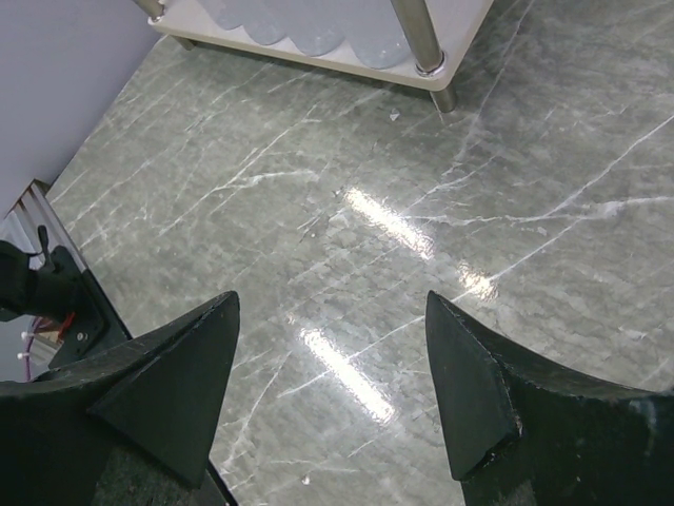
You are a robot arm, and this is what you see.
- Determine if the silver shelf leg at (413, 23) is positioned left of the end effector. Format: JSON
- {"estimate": false}
